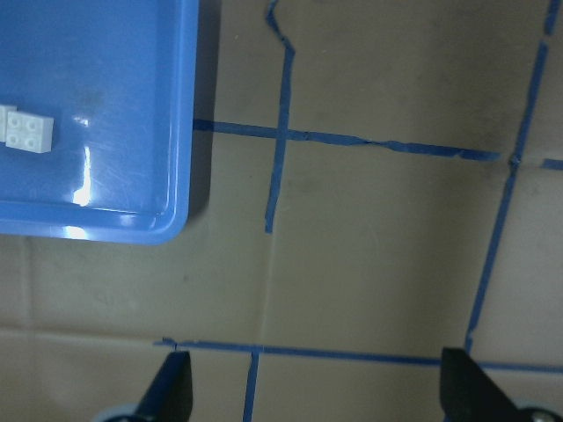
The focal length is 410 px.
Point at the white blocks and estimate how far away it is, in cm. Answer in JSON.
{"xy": [26, 129], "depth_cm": 37.1}
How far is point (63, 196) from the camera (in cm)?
40.8
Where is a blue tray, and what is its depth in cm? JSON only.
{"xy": [180, 131], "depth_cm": 36.6}
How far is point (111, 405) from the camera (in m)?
0.471
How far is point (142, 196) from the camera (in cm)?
41.0
